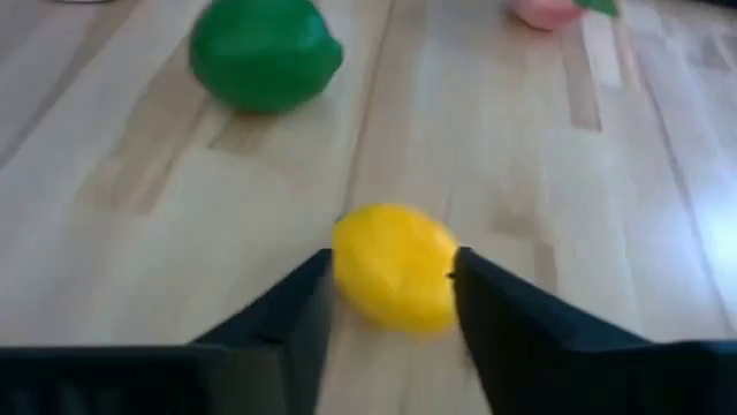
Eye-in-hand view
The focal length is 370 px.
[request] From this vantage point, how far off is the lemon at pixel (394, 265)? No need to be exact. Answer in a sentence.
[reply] The camera is 6 inches from the lemon at pixel (394, 265).
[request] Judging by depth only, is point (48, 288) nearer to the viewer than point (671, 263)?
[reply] yes
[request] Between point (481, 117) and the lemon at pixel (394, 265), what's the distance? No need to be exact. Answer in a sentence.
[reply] I'd say 6 inches.
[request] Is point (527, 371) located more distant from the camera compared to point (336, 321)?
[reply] no
